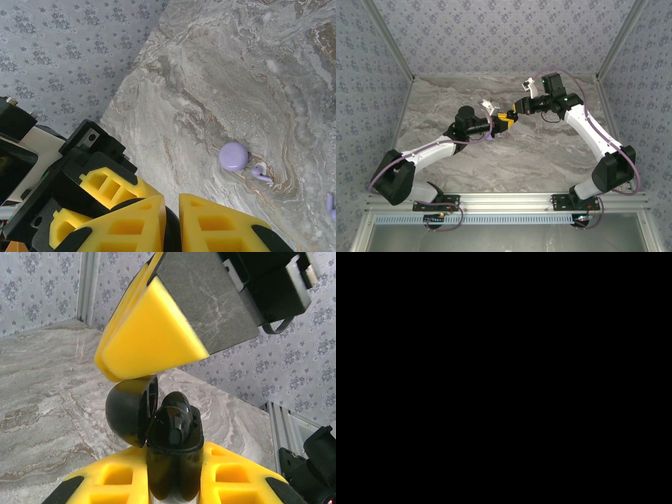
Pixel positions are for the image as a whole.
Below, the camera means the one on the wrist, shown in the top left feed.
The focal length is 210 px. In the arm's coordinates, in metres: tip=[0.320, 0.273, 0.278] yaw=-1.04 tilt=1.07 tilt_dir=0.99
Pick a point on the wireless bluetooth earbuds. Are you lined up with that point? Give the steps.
Wireless bluetooth earbuds: at (258, 172)
Where the gripper would land if lowered straight down: (294, 217)
Offset right in the image ~ -0.031 m
Offset up in the image ~ 0.065 m
Image right, in the arm's axes = (cos(yaw), sin(yaw)) = (cos(-1.04), sin(-1.04)) = (0.506, -0.862)
Image up, in the arm's axes = (-sin(yaw), cos(yaw)) = (0.862, 0.506)
Move = offset right * image right + offset up * image up = -0.031 * (0.506, -0.862) + 0.065 * (0.862, 0.506) = (0.040, 0.060) m
Goal = tip + move = (0.320, 0.273) + (0.040, 0.060) = (0.360, 0.333) m
Distance to move = sqrt(0.040**2 + 0.060**2) = 0.072 m
Lined up (within 0.02 m)? 0.072 >= 0.02, so no
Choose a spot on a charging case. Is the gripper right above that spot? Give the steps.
Charging case: at (233, 156)
Where the gripper would land if lowered straight down: (294, 217)
Offset right in the image ~ -0.063 m
Offset up in the image ~ 0.095 m
Image right, in the arm's axes = (cos(yaw), sin(yaw)) = (cos(-1.04), sin(-1.04)) = (0.506, -0.862)
Image up, in the arm's axes = (-sin(yaw), cos(yaw)) = (0.862, 0.506)
Move = offset right * image right + offset up * image up = -0.063 * (0.506, -0.862) + 0.095 * (0.862, 0.506) = (0.050, 0.102) m
Goal = tip + move = (0.320, 0.273) + (0.050, 0.102) = (0.370, 0.375) m
Distance to move = sqrt(0.050**2 + 0.102**2) = 0.114 m
Lined up (within 0.02 m)? 0.114 >= 0.02, so no
